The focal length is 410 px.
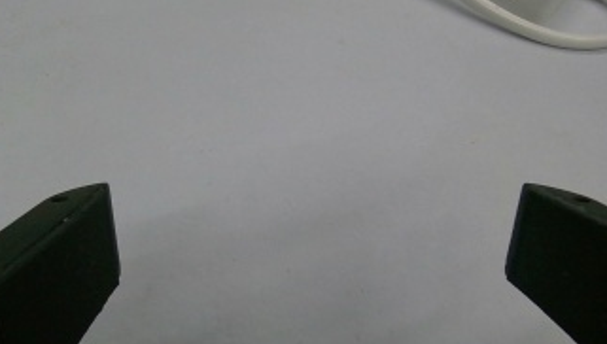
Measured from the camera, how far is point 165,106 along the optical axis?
0.168 metres

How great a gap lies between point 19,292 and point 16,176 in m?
0.103

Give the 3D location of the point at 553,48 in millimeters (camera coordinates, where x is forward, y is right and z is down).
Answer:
(220, 129, -64)

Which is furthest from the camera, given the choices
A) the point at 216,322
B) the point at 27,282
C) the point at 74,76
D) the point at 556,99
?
the point at 556,99

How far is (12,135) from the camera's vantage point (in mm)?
151

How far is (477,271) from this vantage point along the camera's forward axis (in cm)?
13.9

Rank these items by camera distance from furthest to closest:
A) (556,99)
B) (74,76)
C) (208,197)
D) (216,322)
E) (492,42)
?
(492,42) → (556,99) → (74,76) → (208,197) → (216,322)

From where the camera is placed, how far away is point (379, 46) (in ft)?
0.674

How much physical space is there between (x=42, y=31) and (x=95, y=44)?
27 millimetres

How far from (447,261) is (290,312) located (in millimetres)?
57

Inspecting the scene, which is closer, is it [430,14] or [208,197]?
[208,197]

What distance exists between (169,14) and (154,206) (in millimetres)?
112

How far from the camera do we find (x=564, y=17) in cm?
23.7

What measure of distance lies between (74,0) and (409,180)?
0.603ft

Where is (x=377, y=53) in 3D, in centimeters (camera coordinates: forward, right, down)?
(20.2, 3.5, -5.6)

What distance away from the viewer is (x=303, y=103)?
177 mm

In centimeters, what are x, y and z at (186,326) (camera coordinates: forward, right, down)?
(11.7, -3.5, 4.5)

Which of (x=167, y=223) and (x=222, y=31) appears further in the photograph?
(x=222, y=31)

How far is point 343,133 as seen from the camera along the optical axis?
0.555ft

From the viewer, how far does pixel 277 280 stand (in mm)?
129

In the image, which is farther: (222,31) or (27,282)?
(222,31)

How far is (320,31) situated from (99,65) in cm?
10.5

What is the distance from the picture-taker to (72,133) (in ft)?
0.508
